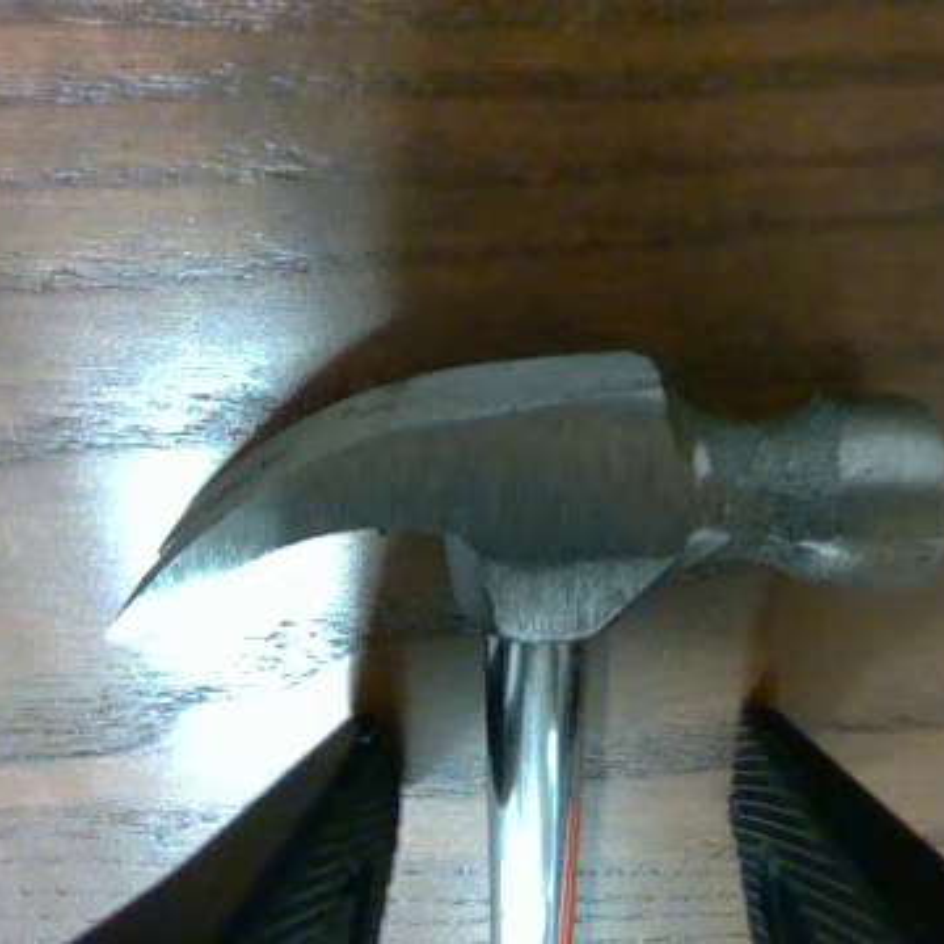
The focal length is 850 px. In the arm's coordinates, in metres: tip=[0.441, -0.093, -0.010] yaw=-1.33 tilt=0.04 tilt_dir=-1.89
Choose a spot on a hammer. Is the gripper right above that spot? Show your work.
Hammer: at (586, 486)
Where the gripper would land: (548, 780)
Gap right in the image ~ 0.002 m
Gap up in the image ~ 0.044 m
Image right, in the arm's axes = (cos(yaw), sin(yaw)) = (cos(-1.33), sin(-1.33)) = (0.238, -0.971)
Image up, in the arm's axes = (-sin(yaw), cos(yaw)) = (0.971, 0.238)
Move = gap right * image right + gap up * image up = 0.002 * (0.238, -0.971) + 0.044 * (0.971, 0.238) = (0.043, 0.009) m
New position = tip + move = (0.441, -0.093) + (0.043, 0.009) = (0.484, -0.084) m
Length of the move = sqrt(0.043**2 + 0.009**2) = 0.044 m
Lined up (within 0.02 m)? 0.044 >= 0.02, so no
